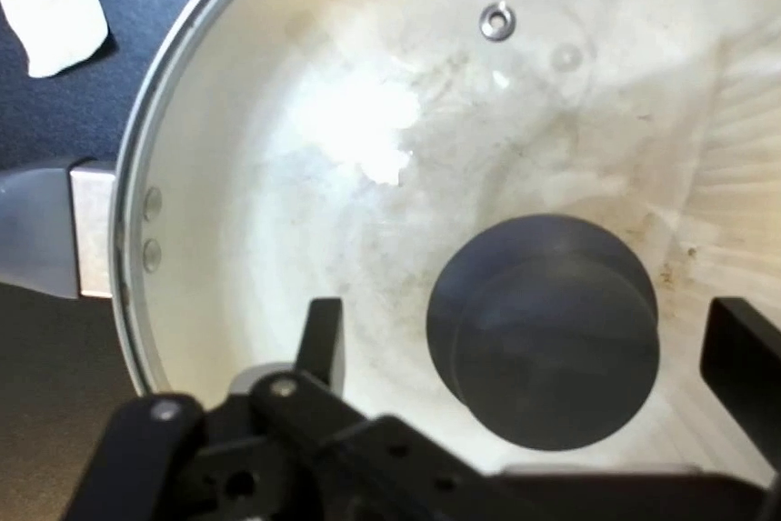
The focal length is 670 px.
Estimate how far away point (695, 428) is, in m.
0.31
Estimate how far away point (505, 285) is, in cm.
17.1
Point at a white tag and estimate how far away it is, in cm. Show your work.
Location: (55, 25)
Opposite edges: (17, 37), (101, 5)
Size in the image = sqrt((101 - 17)^2 + (37 - 5)^2) = 90 px
Physical size ≈ 3.6 cm
Distance = focal length * physical size / size in the image = 670 * 3.6 / 90 = 26.8 cm
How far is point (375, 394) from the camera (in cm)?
30.8
